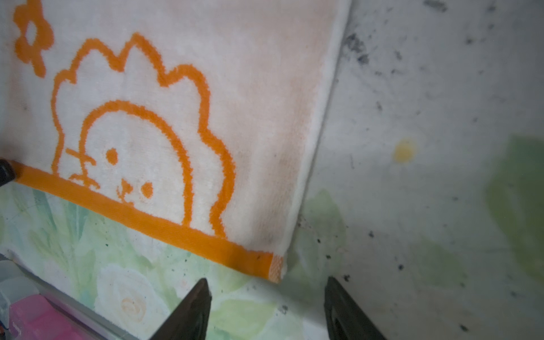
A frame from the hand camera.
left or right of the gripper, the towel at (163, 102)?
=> left
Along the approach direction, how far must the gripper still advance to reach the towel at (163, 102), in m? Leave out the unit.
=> 0.056
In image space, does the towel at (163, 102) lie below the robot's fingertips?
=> no
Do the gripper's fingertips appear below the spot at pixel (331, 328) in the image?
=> no
